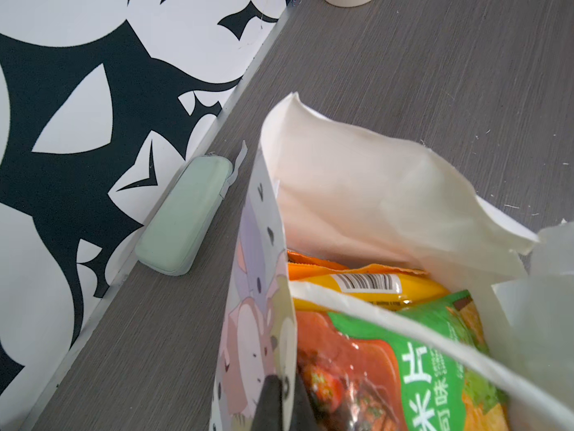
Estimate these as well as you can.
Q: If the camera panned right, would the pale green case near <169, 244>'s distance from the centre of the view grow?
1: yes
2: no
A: 1
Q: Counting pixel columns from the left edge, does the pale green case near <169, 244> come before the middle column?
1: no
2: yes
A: 2
